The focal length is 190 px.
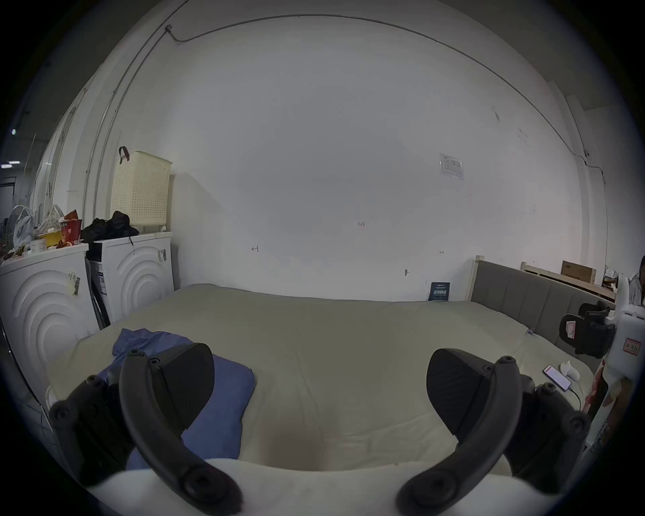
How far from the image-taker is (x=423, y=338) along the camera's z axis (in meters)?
0.68

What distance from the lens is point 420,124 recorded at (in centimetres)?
103.4

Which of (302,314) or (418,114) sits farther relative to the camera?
(418,114)

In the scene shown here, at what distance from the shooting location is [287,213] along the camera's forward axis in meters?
1.12

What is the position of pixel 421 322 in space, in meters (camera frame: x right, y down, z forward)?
(0.484, 0.316, 0.831)

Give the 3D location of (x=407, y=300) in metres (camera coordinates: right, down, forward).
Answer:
(0.586, 0.288, 1.216)

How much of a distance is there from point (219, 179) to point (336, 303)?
1.09 m

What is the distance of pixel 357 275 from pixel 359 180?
1.953 ft

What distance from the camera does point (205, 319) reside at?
0.69 m

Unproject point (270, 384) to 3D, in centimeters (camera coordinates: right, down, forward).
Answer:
(-13.9, 33.4, 42.5)

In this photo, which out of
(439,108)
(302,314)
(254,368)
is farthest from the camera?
(439,108)

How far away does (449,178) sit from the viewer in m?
1.10

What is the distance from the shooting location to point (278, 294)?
1196 millimetres

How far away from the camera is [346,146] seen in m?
1.06

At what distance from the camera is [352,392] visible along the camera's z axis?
418 millimetres

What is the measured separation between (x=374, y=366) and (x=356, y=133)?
4.134 feet

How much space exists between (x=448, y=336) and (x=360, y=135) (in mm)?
1234

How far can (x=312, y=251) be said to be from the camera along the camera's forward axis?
1.16m

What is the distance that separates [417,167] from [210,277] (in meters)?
1.59

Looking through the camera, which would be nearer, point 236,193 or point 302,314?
point 302,314

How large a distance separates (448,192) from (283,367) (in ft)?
4.67

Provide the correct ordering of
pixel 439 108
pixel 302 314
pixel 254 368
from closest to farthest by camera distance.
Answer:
pixel 254 368 → pixel 302 314 → pixel 439 108

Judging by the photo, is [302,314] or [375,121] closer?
[302,314]
